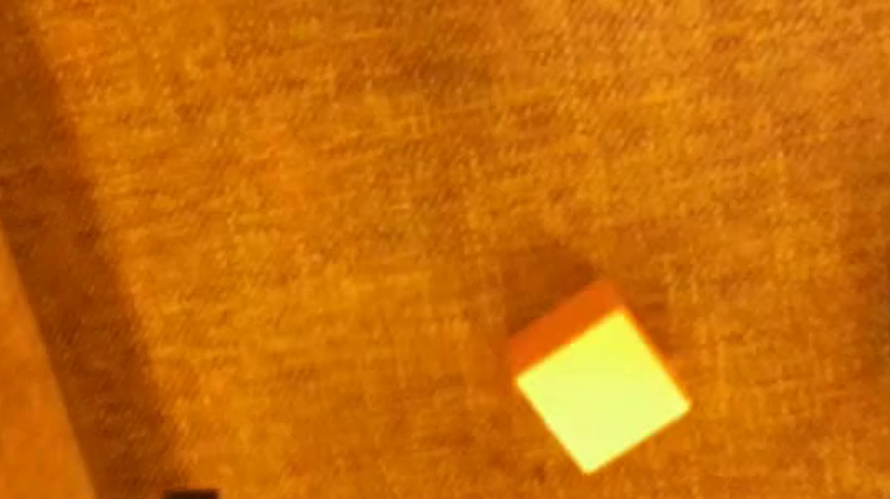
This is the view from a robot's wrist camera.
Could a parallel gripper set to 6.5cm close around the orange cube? yes
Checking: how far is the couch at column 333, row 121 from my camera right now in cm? 24.8cm
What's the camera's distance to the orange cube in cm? 23.5cm
